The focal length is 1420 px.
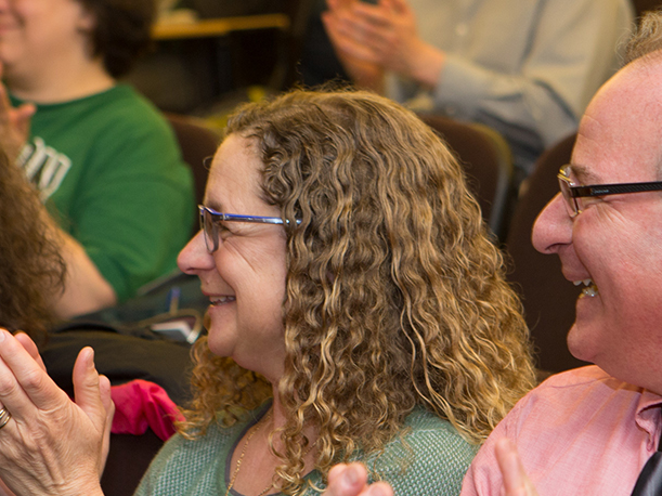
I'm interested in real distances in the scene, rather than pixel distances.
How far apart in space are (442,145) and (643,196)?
13.8 inches

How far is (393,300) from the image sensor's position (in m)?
1.40

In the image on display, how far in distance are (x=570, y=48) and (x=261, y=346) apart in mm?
1722

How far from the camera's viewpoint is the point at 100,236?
2423mm

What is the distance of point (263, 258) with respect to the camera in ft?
4.67

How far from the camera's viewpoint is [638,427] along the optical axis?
123 cm

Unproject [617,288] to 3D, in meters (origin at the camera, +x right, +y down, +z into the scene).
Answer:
(0.24, 0.03, 1.19)

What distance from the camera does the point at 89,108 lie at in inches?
105

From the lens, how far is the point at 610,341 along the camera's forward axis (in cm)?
119

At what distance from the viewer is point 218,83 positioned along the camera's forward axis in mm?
4004

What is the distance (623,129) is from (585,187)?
2.3 inches

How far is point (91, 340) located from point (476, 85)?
129cm

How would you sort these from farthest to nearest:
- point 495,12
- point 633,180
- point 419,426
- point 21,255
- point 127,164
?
1. point 495,12
2. point 127,164
3. point 21,255
4. point 419,426
5. point 633,180

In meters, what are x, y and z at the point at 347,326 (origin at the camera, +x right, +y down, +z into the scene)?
(0.02, 0.08, 1.37)

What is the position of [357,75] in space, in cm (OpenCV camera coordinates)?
(6, -38, 310)

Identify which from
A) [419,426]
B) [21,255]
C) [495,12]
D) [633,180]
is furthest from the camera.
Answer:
[495,12]

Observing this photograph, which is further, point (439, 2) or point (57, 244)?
point (439, 2)

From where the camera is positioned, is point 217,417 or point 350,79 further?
point 350,79

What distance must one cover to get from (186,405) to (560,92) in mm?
1495

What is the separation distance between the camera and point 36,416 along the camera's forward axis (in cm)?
125

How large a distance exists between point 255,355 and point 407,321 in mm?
164

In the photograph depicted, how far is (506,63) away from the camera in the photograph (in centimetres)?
308

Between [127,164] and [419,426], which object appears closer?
[419,426]
